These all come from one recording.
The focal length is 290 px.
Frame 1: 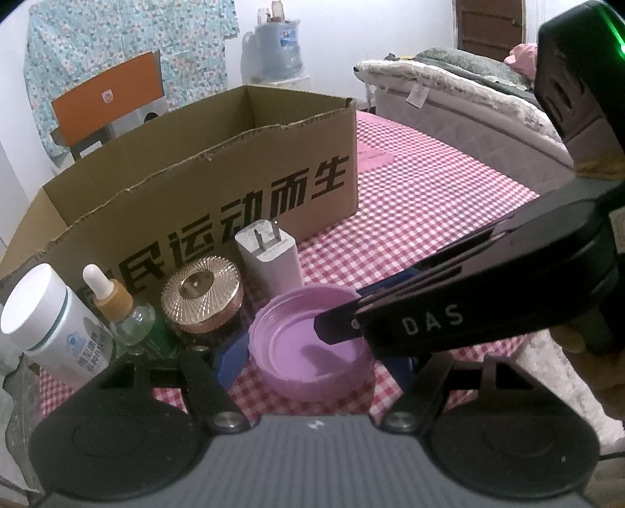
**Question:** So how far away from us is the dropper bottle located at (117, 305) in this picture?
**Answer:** That's 12.4cm.

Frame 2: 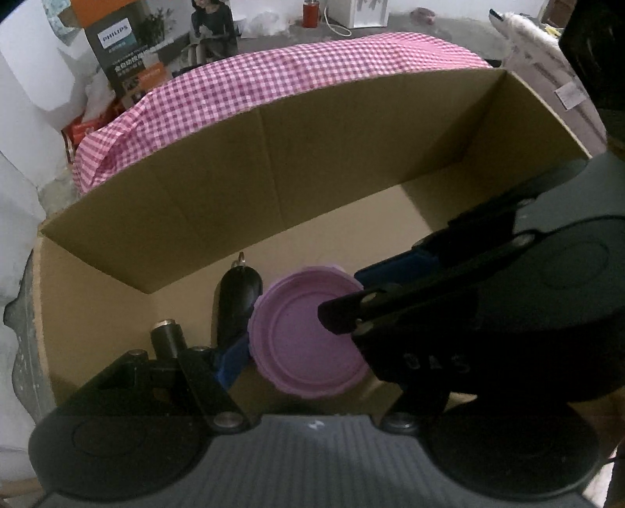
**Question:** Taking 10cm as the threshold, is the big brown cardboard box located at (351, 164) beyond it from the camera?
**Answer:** yes

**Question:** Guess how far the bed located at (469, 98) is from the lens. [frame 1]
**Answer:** Somewhere near 46.7cm.

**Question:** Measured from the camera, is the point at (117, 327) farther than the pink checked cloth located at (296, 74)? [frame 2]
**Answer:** no

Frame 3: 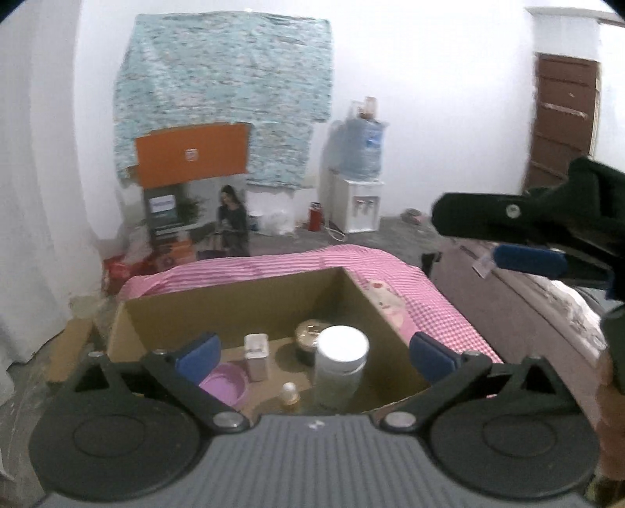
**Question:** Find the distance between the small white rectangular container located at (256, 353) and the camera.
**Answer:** The depth is 33.4cm.

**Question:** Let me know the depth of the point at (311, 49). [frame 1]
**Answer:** That's 152.8cm.

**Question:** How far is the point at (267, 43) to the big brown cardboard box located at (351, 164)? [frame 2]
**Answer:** Close to 137.6cm.

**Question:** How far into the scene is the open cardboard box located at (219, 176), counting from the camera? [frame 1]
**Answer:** Looks like 16.1cm.

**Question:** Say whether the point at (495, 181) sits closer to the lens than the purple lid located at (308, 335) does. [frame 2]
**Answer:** no

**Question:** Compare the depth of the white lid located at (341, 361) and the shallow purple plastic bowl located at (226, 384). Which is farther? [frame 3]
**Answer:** The shallow purple plastic bowl, it's more distant.

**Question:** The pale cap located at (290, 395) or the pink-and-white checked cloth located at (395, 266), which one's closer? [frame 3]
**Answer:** I'd say the pale cap.

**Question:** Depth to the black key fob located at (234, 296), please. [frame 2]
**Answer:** It's roughly 17.6cm from the lens.

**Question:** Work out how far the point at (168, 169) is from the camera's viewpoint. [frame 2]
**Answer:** The depth is 11.5cm.

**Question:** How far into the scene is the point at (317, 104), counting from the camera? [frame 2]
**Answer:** About 12.3cm from the camera.

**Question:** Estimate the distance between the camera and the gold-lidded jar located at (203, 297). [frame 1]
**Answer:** About 15.9cm from the camera.

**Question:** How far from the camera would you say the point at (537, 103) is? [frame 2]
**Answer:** That's 12.8cm.

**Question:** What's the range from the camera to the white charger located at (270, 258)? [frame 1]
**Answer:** 17.1cm, roughly.

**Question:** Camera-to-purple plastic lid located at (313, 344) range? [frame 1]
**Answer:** The purple plastic lid located at (313, 344) sits about 16.7cm away.

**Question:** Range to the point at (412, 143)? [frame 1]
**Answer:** 36.8cm, roughly.

